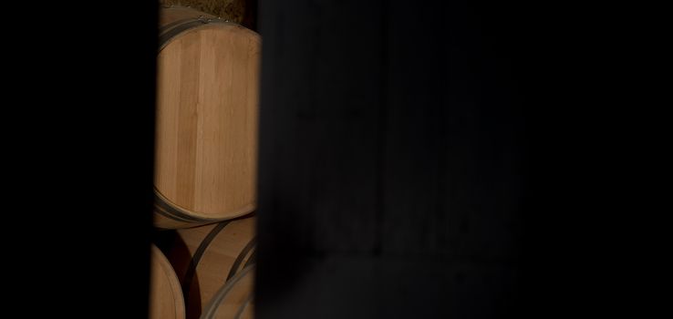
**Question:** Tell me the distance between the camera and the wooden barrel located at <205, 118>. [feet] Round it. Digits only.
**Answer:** 9

